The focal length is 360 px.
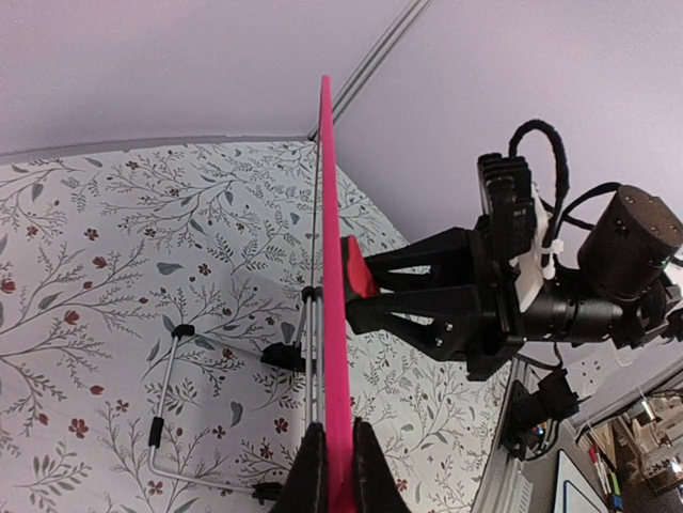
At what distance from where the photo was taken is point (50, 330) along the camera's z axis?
0.828 feet

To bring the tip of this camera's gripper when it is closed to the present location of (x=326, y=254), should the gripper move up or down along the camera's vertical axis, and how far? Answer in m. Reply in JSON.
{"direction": "up", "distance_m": 0.051}

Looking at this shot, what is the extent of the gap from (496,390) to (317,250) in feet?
1.428

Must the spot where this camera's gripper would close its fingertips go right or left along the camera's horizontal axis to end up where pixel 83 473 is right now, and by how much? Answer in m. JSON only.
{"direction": "left", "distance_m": 0.199}

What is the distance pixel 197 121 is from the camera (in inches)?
22.76

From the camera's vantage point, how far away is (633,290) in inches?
7.06

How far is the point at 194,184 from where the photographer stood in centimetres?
50.4

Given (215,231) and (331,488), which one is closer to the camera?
(331,488)

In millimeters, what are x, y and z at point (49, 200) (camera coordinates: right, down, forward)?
(-334, -59, 327)

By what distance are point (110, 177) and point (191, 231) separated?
13.5 cm

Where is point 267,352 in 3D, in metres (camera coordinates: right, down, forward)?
(-0.079, 0.111, 0.388)

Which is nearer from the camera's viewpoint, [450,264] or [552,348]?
[450,264]

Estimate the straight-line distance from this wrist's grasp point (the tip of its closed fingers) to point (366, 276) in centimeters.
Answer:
14.9

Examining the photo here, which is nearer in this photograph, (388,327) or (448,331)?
(448,331)

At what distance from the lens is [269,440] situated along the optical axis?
32.2 cm

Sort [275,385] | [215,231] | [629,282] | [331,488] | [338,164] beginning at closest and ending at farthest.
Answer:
[331,488]
[629,282]
[275,385]
[215,231]
[338,164]

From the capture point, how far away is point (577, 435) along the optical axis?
70.4 cm

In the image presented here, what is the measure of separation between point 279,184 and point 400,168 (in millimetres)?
326

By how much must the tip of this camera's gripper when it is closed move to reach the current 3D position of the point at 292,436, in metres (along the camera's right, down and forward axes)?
(-0.047, 0.138, 0.246)

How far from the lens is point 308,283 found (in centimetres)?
51.4

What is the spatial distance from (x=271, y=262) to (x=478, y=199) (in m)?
0.490

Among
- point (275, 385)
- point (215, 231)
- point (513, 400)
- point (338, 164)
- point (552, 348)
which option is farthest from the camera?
point (338, 164)

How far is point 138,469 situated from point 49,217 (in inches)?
11.05

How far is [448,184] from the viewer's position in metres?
0.779

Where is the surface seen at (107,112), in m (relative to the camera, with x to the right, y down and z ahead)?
(-0.326, -0.195, 0.417)

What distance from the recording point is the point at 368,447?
77mm

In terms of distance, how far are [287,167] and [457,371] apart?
49.5cm
